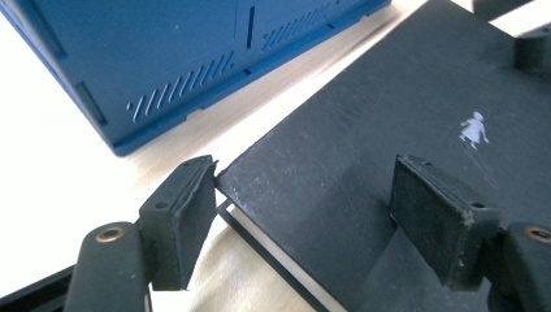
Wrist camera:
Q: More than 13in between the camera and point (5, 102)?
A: no
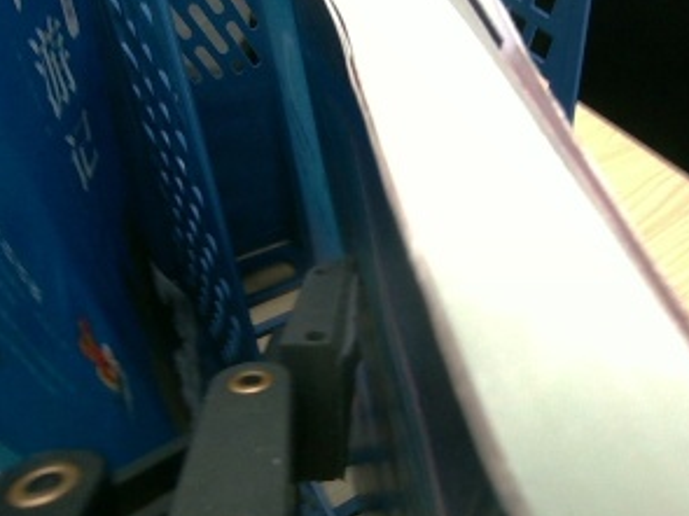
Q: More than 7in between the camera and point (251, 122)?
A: yes
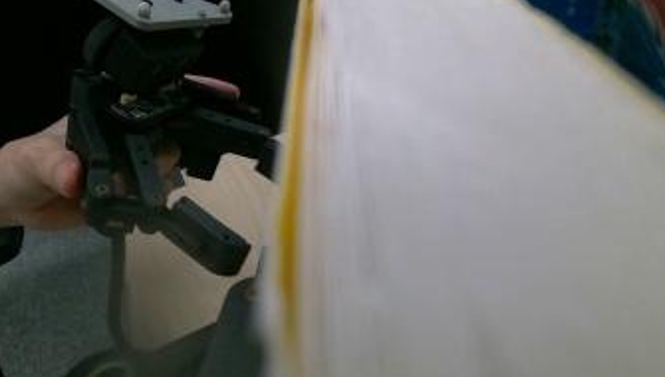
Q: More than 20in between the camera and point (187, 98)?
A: no
